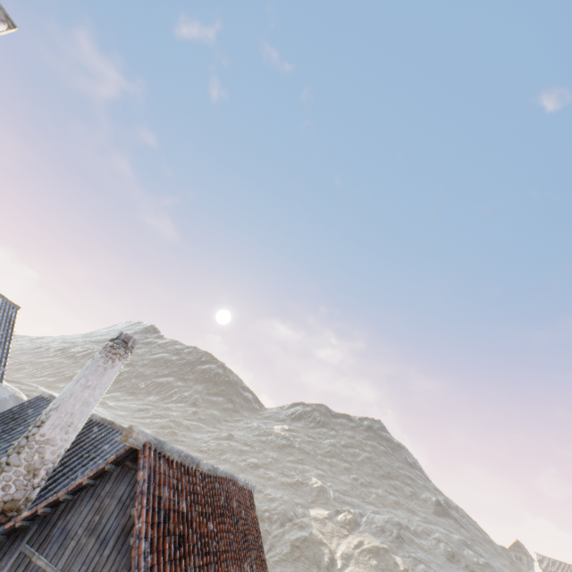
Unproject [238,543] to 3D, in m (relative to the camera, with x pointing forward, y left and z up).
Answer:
(8.40, 1.40, -7.57)

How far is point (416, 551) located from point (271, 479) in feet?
83.1

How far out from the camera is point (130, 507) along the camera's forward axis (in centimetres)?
547

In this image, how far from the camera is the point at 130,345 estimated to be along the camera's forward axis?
827 cm

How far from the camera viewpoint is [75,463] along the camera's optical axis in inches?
320

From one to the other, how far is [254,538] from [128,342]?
7969 mm

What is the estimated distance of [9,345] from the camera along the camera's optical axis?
493 inches

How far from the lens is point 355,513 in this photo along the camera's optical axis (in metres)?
49.8

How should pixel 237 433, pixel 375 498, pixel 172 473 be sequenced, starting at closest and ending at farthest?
1. pixel 172 473
2. pixel 375 498
3. pixel 237 433

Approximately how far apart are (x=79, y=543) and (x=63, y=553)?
0.28 m

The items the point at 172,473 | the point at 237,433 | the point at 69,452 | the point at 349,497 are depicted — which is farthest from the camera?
the point at 237,433

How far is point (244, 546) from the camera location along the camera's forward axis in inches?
346

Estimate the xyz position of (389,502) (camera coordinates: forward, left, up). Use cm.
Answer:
(6278, -2266, -4758)

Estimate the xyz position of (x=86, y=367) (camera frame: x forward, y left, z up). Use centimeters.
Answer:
(755, 528, -216)

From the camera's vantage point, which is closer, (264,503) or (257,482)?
(264,503)

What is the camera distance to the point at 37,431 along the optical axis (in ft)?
21.4

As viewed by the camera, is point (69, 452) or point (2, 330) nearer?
point (69, 452)

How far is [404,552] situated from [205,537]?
52665 millimetres

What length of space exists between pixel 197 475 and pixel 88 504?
2.60 metres

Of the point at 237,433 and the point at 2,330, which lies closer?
the point at 2,330

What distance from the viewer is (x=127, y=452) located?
595 centimetres

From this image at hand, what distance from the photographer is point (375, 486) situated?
7006 centimetres

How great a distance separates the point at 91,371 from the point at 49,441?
64.6 inches
